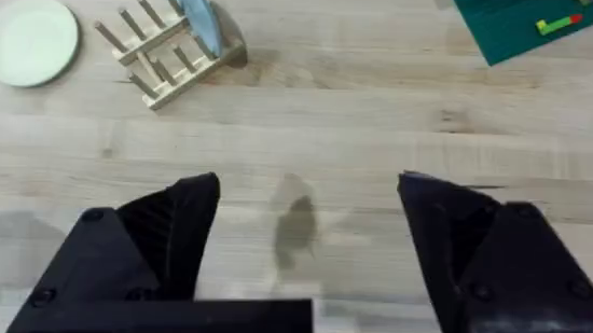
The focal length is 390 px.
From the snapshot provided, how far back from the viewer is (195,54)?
45.7 centimetres

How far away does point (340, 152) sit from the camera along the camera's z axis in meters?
0.427

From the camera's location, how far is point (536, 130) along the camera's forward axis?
1.370 ft

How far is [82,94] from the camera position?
458 mm

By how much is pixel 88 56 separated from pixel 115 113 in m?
0.081

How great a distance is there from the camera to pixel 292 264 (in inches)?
16.17

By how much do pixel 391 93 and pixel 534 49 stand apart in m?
0.168

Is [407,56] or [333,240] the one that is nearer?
[333,240]

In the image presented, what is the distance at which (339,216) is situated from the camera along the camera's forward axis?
41.5cm

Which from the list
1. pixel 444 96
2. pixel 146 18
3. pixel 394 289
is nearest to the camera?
pixel 394 289

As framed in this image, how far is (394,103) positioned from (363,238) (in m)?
0.151

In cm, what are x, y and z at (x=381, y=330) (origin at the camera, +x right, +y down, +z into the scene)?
(8.4, 16.3, 39.4)

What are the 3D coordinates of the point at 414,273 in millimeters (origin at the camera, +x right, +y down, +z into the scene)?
(120, 108, 401)

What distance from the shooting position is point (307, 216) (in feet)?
1.370

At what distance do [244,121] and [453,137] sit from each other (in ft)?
0.753

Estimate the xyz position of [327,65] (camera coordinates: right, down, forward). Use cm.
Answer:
(3.5, -11.6, 44.5)

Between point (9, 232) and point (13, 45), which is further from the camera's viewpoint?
point (13, 45)

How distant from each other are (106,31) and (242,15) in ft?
0.487

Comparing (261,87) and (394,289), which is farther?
(261,87)

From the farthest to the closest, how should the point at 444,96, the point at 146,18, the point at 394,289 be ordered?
the point at 146,18, the point at 444,96, the point at 394,289

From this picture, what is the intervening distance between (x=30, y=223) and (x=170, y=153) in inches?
6.58

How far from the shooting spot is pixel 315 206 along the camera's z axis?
0.419 meters

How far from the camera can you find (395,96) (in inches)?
17.09
